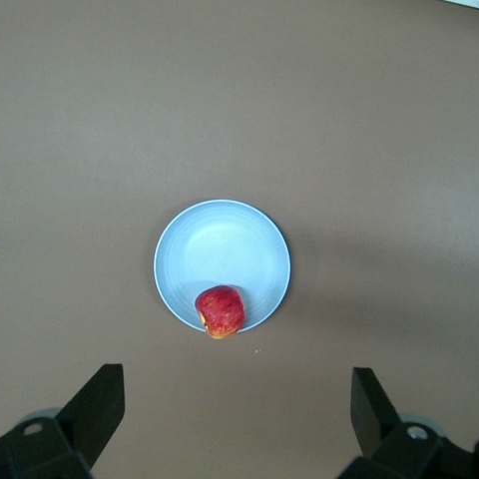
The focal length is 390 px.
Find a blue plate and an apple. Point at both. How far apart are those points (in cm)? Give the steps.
Blue plate: pixel (221, 241), depth ~ 58.2 cm
Apple: pixel (218, 304), depth ~ 52.8 cm
Gap across the image ~ 8.6 cm
Depth gap = 58.2 - 52.8 = 5.4 cm
Distance = sqrt(gap across the image**2 + depth gap**2) = sqrt(8.6**2 + 5.4**2) = 10.2 cm
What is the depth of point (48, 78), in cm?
56.3
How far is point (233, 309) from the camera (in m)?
0.532
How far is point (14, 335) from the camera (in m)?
0.607
